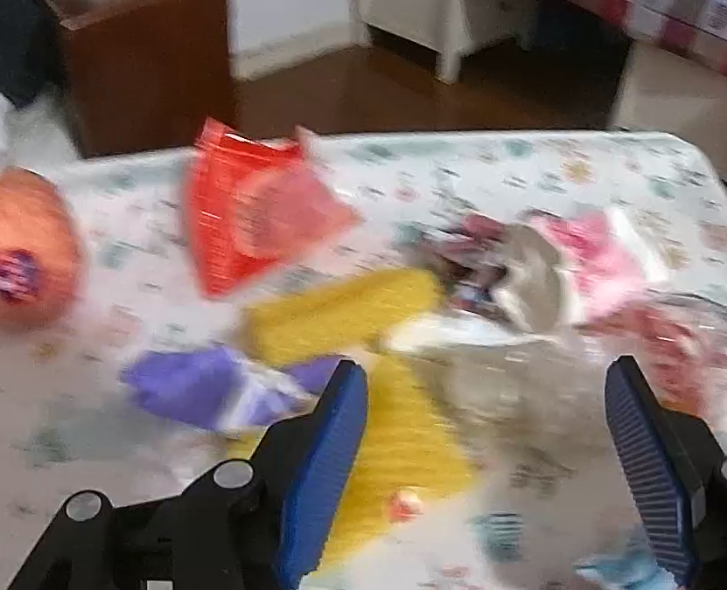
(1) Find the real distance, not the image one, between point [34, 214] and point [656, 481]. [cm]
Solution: 25.8 cm
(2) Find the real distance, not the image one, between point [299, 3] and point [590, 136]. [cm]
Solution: 131.7 cm
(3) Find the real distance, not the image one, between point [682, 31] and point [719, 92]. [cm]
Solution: 16.0 cm
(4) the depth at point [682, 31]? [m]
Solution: 0.837 m
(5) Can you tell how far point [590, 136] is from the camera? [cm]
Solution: 34.3 cm
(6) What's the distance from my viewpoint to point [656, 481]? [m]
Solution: 0.075 m
